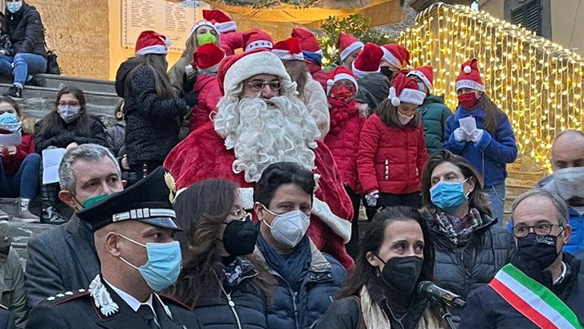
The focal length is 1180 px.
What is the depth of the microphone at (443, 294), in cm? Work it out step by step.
Opposite edges: (417, 284), (463, 307)
True span across the view: about 15.9 cm
Apparent span = sqrt((463 - 417)^2 + (307 - 284)^2) = 51 px
Distance from the camera = focal length * true span / apparent span = 1180 * 15.9 / 51 = 367.9 cm
